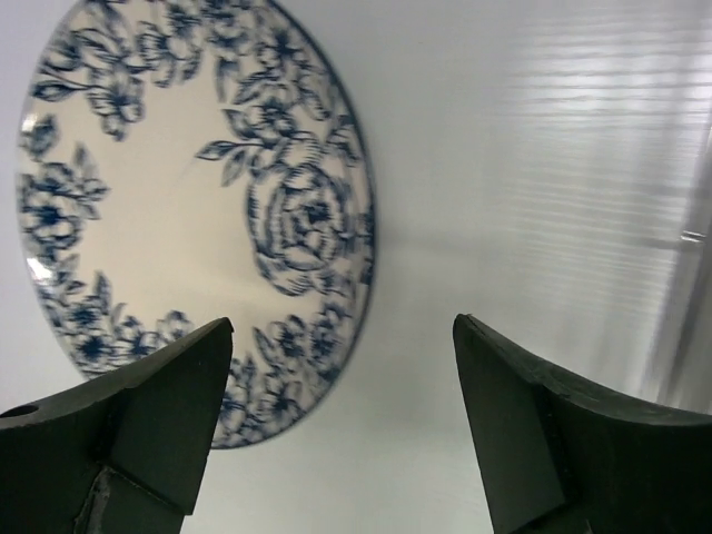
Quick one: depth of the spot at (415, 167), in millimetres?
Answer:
211 mm, roughly.
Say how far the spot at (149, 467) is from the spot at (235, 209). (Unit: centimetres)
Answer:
Looks like 15.4 cm.
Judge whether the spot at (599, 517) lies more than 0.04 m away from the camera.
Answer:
Yes
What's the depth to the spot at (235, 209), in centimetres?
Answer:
Depth: 22.6 cm.
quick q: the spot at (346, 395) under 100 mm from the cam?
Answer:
No
